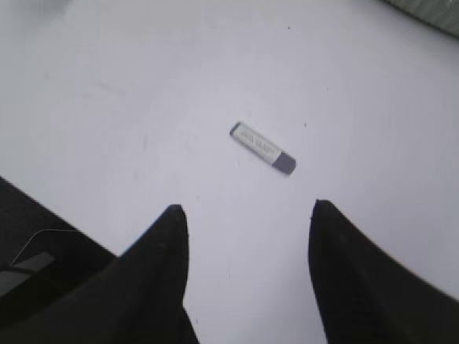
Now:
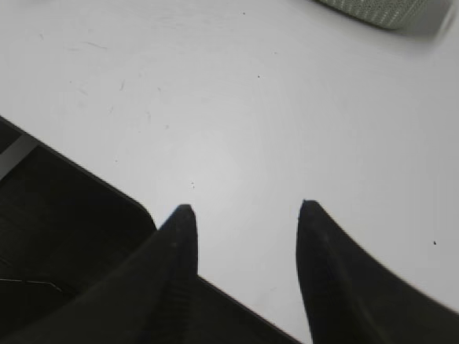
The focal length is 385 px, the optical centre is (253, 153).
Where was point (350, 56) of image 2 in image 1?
[425, 87]
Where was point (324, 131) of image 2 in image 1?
[383, 201]
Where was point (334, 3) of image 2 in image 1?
[411, 7]
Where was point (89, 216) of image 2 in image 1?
hidden
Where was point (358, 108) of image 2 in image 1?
[427, 167]
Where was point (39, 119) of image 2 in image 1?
[61, 192]
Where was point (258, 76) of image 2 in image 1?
[306, 123]
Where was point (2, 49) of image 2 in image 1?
[8, 95]
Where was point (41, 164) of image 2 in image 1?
hidden
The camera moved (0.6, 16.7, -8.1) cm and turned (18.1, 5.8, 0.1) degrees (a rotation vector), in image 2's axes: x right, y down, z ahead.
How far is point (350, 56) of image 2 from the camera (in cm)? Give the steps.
In image 1: (425, 87)
Lens distortion: small
Without the rotation = (425, 87) rotated by (-18.1, -5.8, -0.1) degrees = (379, 210)
Disparity in y = 210 - 56 = 154 px
Pixels from centre = 210 - 153 = 57 px
Depth = (focal length · move down - pixels from centre · move ahead) / disparity = (385 · 16.7 - 57 · (-8.1)) / 154 = (6429.5 - (-461.7)) / 154 = 6891.2 / 154 = 44.7 cm
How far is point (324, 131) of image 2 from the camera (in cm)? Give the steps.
In image 1: (383, 201)
Lens distortion: small
Without the rotation = (383, 201) rotated by (-18.1, -5.8, -0.1) degrees = (351, 330)
Disparity in y = 330 - 131 = 199 px
Pixels from centre = 330 - 153 = 177 px
Depth = (focal length · move down - pixels from centre · move ahead) / disparity = (385 · 16.7 - 177 · (-8.1)) / 199 = (6429.5 - (-1433.7)) / 199 = 7863.2 / 199 = 39.5 cm
